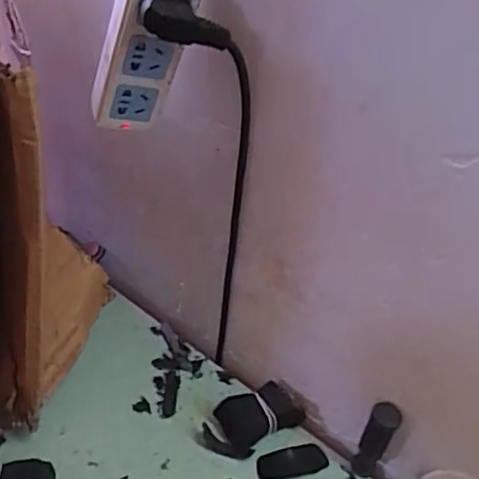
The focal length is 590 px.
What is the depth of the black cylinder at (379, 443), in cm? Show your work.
Opposite edges: (391, 402), (363, 477)
Physical span ≈ 6.9 cm
Apparent span = √((391 - 363)² + (477 - 402)²) = 80 px
Depth = focal length × physical span / apparent span = 590 × 6.9 / 80 = 50.9 cm
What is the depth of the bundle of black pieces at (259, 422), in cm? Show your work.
Opposite edges: (205, 447), (289, 395)
Physical span ≈ 9.0 cm
Apparent span = √((289 - 205)² + (447 - 395)²) = 99 px
Depth = focal length × physical span / apparent span = 590 × 9.0 / 99 = 53.6 cm
